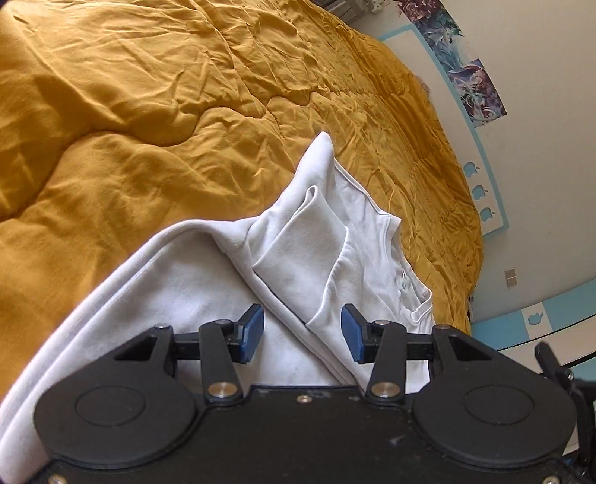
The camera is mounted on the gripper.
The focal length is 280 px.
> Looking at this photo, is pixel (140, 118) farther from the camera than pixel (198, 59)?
No
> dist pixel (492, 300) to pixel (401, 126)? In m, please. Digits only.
1.662
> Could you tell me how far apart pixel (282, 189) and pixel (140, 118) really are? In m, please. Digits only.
0.137
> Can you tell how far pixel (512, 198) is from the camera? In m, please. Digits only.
1.539
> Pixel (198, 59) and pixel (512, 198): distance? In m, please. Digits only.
2.038
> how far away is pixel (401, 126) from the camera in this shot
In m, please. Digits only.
1.199
